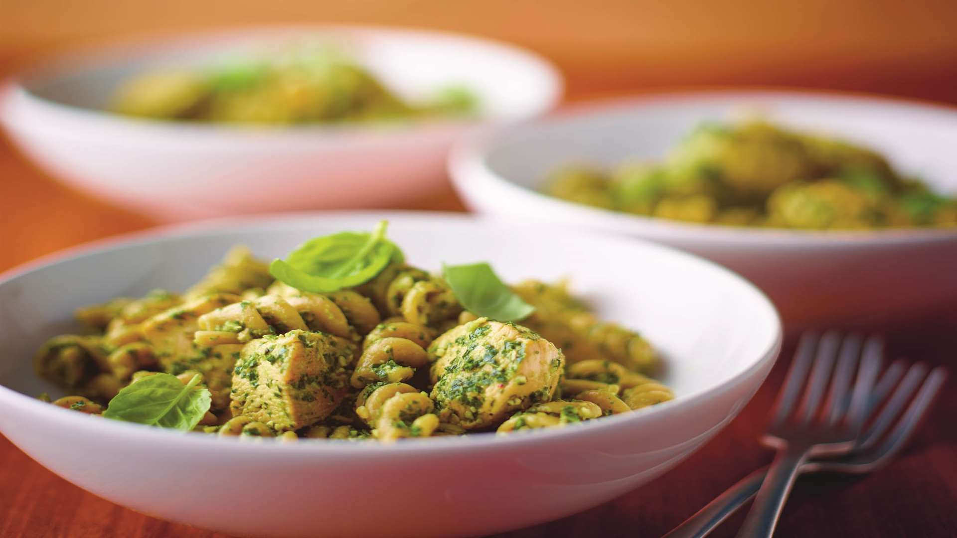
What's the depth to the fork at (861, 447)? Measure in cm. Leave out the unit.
44.1

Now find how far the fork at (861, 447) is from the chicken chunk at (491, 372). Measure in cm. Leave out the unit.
14.1

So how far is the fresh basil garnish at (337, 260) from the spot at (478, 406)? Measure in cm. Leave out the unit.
8.2

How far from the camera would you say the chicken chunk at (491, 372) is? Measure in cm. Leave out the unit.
37.4

